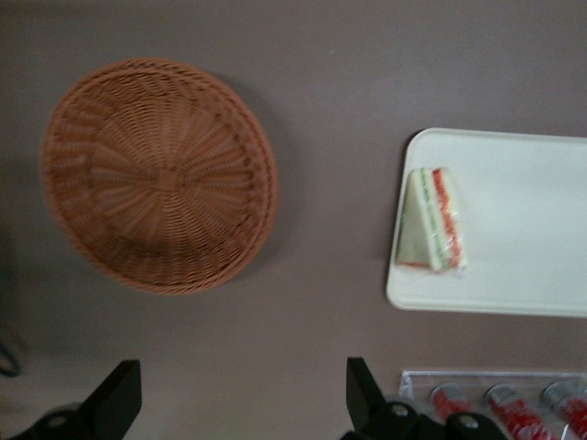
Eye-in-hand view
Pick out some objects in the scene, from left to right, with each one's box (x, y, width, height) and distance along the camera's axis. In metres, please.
- brown wicker basket: [41, 59, 237, 235]; 0.475 m
- white tray: [387, 128, 200, 189]; 0.506 m
- red soda can: [430, 382, 42, 39]; 0.576 m
- red soda can: [486, 384, 71, 56]; 0.539 m

